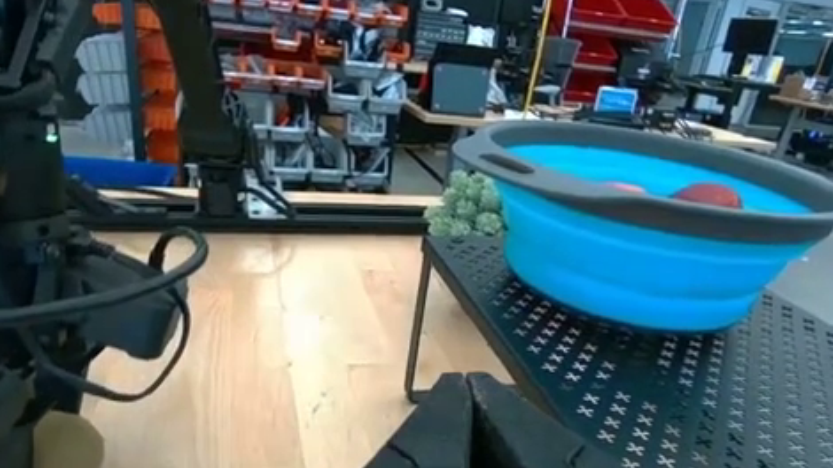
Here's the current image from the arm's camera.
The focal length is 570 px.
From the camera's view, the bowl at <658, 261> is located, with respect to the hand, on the right.
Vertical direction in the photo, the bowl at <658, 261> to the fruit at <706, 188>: up.
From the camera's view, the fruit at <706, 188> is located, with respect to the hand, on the right.
